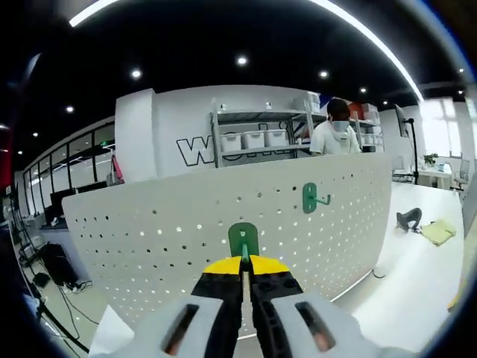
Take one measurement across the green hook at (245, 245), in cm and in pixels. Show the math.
Real span ≈ 2.3 cm
Edge pixels: (230, 247), (258, 245)
Span in the image = √((258 - 230)² + (247 - 245)²) = 28 px
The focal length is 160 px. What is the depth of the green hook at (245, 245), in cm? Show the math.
Depth = focal length · real span / span in the image = 160 · 2.3 / 28 = 13.1 cm
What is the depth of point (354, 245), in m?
0.260
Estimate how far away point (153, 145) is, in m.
2.064
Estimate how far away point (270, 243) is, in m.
0.204
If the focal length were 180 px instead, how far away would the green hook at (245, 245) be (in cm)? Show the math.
Depth = focal length · real span / span in the image = 180 · 2.3 / 28 = 14.8 cm
